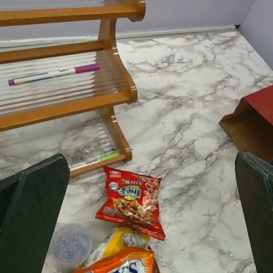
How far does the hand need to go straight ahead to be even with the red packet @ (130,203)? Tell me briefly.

The approach depth from the fingertips to the red packet @ (130,203) is about 12.2 centimetres.

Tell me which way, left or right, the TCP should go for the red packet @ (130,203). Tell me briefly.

To center on the red packet @ (130,203), the arm must translate left.

